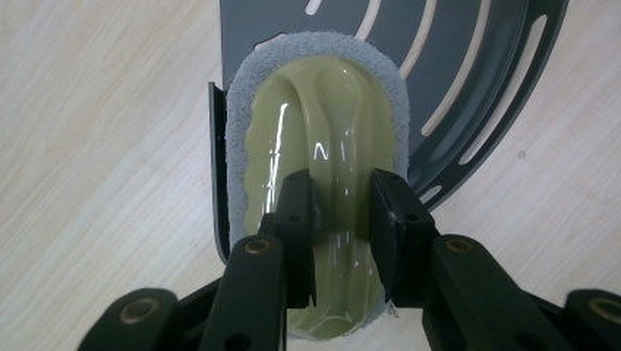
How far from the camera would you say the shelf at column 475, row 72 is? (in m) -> 0.237 meters.
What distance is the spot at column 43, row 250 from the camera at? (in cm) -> 23.0 centimeters.
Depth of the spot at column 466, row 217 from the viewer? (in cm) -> 24.9 centimeters.
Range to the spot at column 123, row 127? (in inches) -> 8.8 inches.
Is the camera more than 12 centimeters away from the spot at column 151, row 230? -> Yes.
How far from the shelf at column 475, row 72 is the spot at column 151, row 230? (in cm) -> 26.9 centimeters.
